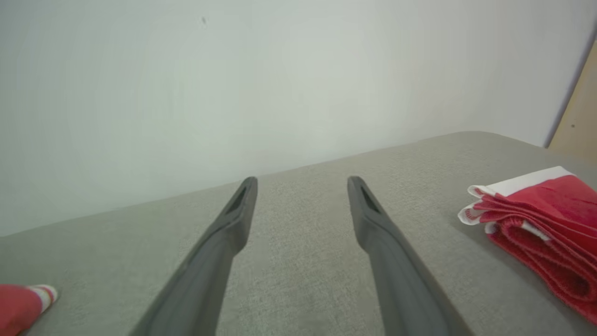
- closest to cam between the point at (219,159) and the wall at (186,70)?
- The wall at (186,70)
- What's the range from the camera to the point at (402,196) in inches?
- 11.3 inches
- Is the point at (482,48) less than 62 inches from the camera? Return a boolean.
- True
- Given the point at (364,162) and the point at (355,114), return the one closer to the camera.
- The point at (364,162)
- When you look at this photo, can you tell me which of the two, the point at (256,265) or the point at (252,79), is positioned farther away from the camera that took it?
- The point at (252,79)
